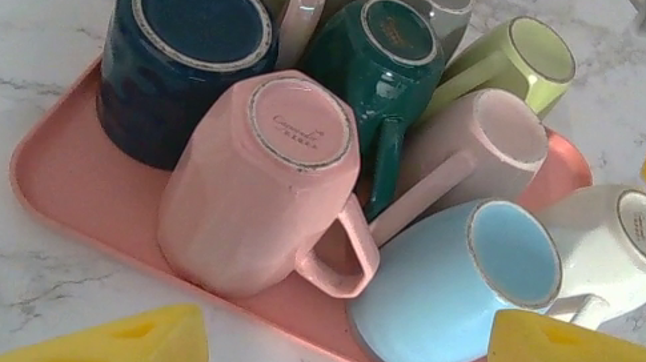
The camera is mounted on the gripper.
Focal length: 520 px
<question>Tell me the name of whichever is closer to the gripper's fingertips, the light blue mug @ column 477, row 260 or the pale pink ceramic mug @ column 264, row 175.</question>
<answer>the pale pink ceramic mug</answer>
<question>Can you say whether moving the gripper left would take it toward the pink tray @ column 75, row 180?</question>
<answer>yes</answer>
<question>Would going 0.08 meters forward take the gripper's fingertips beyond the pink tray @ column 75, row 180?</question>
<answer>no</answer>
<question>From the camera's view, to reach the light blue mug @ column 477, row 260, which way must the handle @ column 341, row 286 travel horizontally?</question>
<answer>right</answer>
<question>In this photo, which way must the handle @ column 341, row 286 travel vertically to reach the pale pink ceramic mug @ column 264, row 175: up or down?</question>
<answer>up</answer>
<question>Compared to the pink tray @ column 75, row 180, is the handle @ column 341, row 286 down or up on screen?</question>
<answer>down</answer>
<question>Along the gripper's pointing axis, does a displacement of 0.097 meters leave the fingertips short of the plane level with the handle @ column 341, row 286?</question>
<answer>yes</answer>
